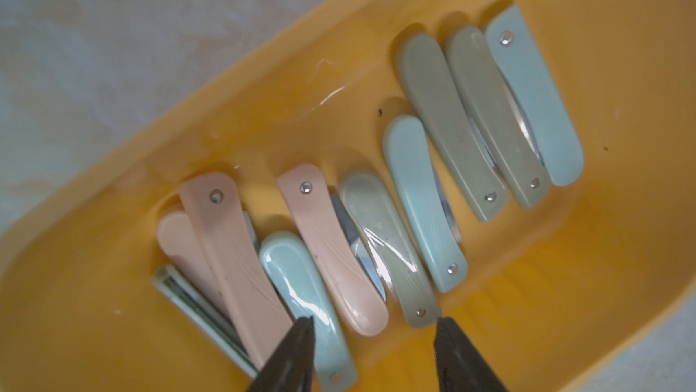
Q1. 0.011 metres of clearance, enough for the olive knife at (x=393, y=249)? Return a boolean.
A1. false

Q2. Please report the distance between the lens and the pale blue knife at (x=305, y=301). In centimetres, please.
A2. I'd estimate 13.5 centimetres.

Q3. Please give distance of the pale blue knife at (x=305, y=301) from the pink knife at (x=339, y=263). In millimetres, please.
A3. Close to 24 millimetres.

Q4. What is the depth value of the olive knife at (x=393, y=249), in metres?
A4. Roughly 0.140 metres.

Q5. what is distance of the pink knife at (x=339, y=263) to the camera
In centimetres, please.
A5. Its depth is about 13.7 centimetres.

